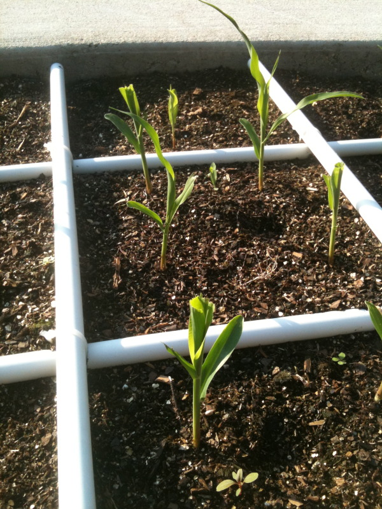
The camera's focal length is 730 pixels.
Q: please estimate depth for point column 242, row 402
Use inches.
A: 22.1in
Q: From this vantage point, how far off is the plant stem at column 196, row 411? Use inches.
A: 20.5in
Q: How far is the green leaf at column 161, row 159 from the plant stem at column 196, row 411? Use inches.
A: 8.6in
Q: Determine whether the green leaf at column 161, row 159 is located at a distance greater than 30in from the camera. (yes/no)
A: no
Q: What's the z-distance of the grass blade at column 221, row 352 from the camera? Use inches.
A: 20.0in
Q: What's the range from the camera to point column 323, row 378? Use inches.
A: 22.8in
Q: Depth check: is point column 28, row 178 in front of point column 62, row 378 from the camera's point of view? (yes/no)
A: no
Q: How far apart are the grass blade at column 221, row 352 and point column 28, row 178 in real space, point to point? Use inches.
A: 14.0in
